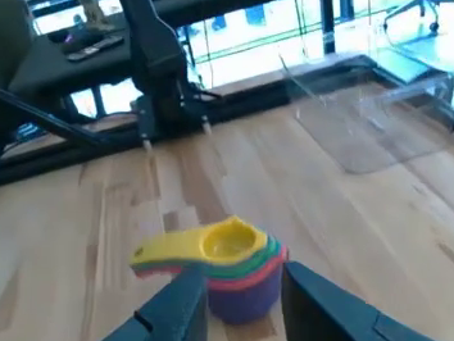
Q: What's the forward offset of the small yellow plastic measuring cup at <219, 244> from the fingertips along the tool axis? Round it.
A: About 0.25 m along the axis.
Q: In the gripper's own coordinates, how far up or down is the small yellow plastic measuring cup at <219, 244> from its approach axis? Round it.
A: Move the gripper 0.11 m down.
